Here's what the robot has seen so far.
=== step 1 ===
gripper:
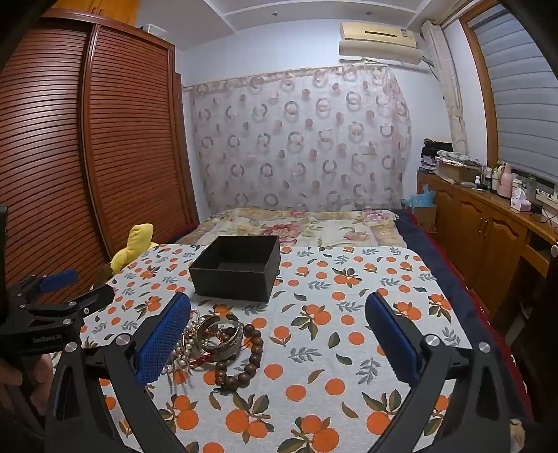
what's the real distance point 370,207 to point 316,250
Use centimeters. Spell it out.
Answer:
One hundred ninety-two centimetres.
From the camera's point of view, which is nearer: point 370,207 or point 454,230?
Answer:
Point 454,230.
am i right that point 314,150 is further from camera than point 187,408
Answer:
Yes.
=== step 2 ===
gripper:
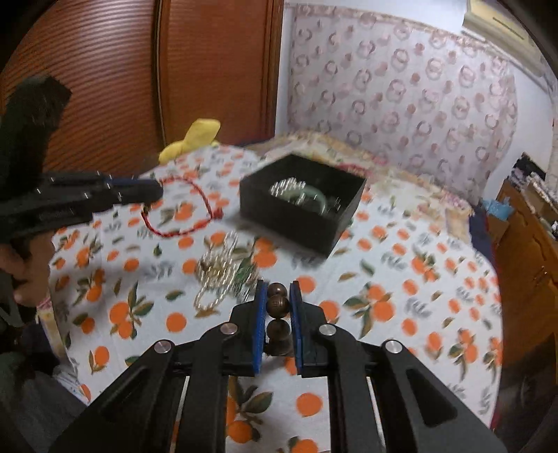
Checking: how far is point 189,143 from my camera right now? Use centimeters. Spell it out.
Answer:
Fifty-eight centimetres.
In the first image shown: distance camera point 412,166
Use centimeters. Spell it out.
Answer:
One hundred eighty-six centimetres.
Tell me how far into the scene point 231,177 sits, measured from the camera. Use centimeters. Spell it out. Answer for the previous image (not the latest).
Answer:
Two hundred twenty-six centimetres.
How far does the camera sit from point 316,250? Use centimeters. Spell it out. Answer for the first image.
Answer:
Forty-six centimetres.
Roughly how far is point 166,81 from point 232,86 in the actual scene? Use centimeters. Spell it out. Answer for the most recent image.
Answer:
Forty-one centimetres.
